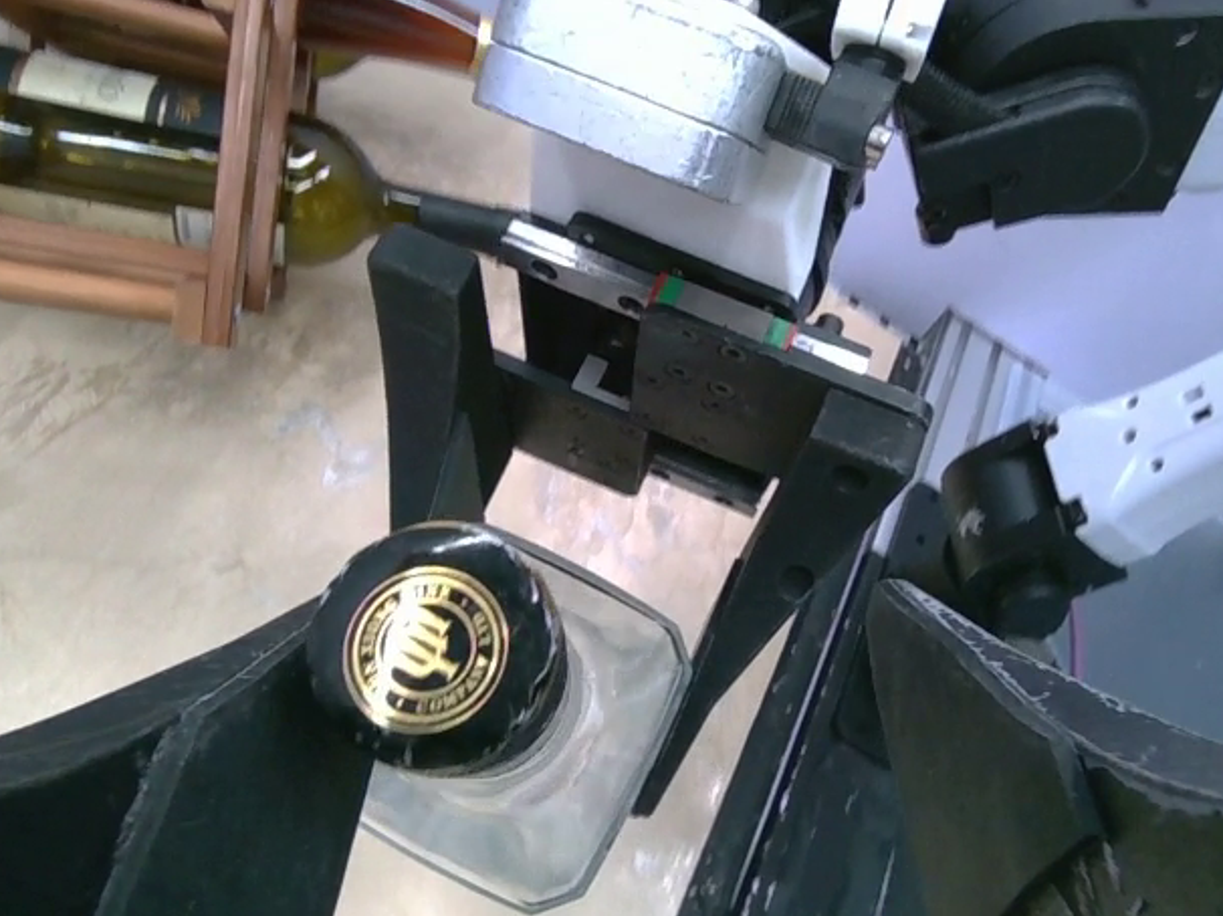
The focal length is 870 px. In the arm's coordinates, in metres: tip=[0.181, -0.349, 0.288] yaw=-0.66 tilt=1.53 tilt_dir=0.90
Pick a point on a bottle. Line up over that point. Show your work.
Bottle: pixel (499, 670)
Going straight down, the gripper lands at: (585, 672)
Error right in the picture ≈ -0.025 m
Error up in the picture ≈ -0.032 m
Picture right, in the arm's axes = (cos(yaw), sin(yaw)) = (cos(-0.66), sin(-0.66)) = (0.790, -0.613)
Picture up, in the arm's axes = (-sin(yaw), cos(yaw)) = (0.613, 0.790)
Move = error right × picture right + error up × picture up = -0.025 × (0.790, -0.613) + (-0.032) × (0.613, 0.790) = (-0.039, -0.010) m
Target = tip + move = (0.181, -0.349) + (-0.039, -0.010) = (0.142, -0.359) m
Length of the move = √((-0.039)² + (-0.010)²) = 0.040 m
Lined up already (within 0.02 m)? 0.040 ≥ 0.02, so no
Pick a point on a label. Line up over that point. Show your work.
Label: pixel (426, 634)
Going straight down, the gripper lands at: (585, 672)
Error right in the picture ≈ -0.034 m
Error up in the picture ≈ -0.029 m (measured in the arm's xy plane; from this camera angle, the point appears above the landing spot)
Picture right, in the arm's axes = (cos(yaw), sin(yaw)) = (cos(-0.66), sin(-0.66)) = (0.790, -0.613)
Picture up, in the arm's axes = (-sin(yaw), cos(yaw)) = (0.613, 0.790)
Move = error right × picture right + error up × picture up = -0.034 × (0.790, -0.613) + (-0.029) × (0.613, 0.790) = (-0.045, -0.002) m
Target = tip + move = (0.181, -0.349) + (-0.045, -0.002) = (0.136, -0.351) m
Length of the move = √((-0.045)² + (-0.002)²) = 0.045 m
Lined up already (within 0.02 m)? 0.045 ≥ 0.02, so no
